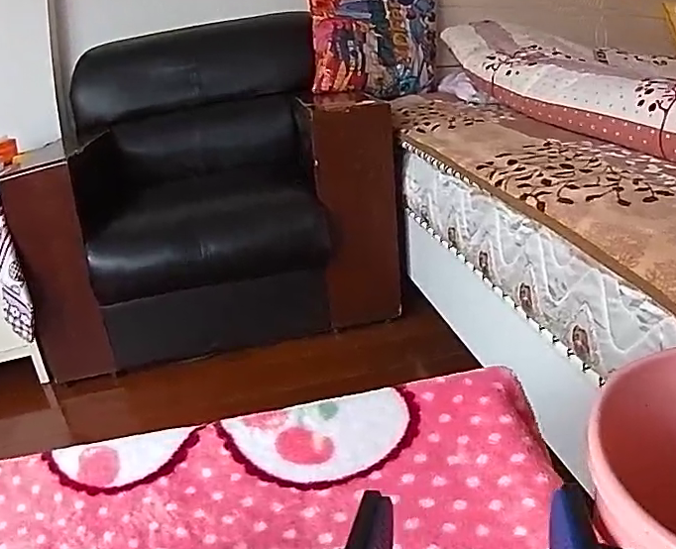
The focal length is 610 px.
Roughly how far is pixel column 77, row 102 from pixel column 147, row 266 in the actual scene, in m? No need to be exact. A straight line from pixel column 77, row 102 to pixel column 147, row 266 would be 0.7 meters long.
State how much farther from the camera pixel column 344, row 283 is than pixel column 186, row 524. In m, please. No need to be exact. Compared with pixel column 186, row 524, pixel column 344, row 283 is farther from the lens by 1.1 meters.
With pixel column 150, row 404 as zero, what's the depth of pixel column 77, row 102, in m? No need to be exact. The camera's distance to pixel column 77, row 102 is greater than its distance to pixel column 150, row 404 by 0.3 meters.
From the camera, how far is pixel column 259, row 486, in m? No need to be exact. Measured from the camera, pixel column 259, row 486 is 0.3 meters away.
Judge whether pixel column 137, row 343 lies more than 0.9 meters away from the camera. Reply YES or NO. YES.
Checking: how far is pixel column 147, row 266 from my camera right now, in m? No need to be exact. From the look of it, pixel column 147, row 266 is 1.3 meters from the camera.
Estimate the distance that separates pixel column 344, row 283 and pixel column 150, row 404. In m, please. No need to be exact. Measured point to point, pixel column 344, row 283 and pixel column 150, row 404 are 0.5 meters apart.
